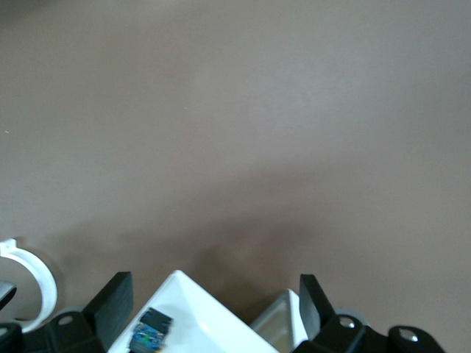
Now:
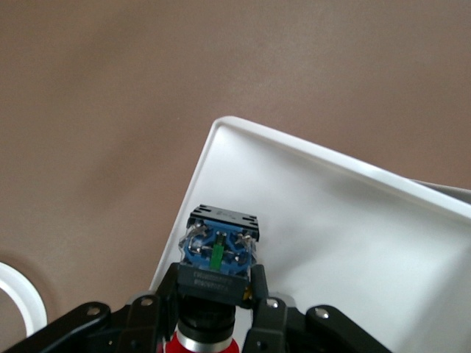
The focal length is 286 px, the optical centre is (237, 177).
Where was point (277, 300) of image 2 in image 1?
on the gripper
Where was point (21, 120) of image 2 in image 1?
[74, 175]
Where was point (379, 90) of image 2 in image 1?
[306, 235]
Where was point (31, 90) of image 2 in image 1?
[85, 159]
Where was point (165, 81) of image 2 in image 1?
[172, 184]
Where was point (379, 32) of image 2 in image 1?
[317, 200]
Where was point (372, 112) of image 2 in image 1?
[298, 247]
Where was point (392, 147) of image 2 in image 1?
[304, 273]
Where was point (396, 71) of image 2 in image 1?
[321, 228]
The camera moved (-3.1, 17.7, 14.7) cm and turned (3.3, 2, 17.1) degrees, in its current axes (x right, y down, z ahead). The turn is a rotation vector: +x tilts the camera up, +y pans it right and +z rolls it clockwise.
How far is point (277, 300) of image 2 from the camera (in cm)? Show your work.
In image 1: it moves with the camera, so can't triangulate
Depth by eye ≈ 11.7 cm
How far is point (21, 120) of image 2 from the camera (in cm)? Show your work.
In image 1: (74, 175)
Lens distortion: small
Without the rotation = (74, 175) rotated by (-3.3, -2, -17.1) degrees = (69, 242)
Shift in y = 242 - 120 = 122 px
Pixels from centre = 242 - 177 = 65 px
Depth = (focal length · move down - pixels from centre · move ahead) / shift = (286 · 17.7 - 65 · 14.7) / 122 = (5062.2 - 955.5) / 122 = 4106.7 / 122 = 33.7 cm
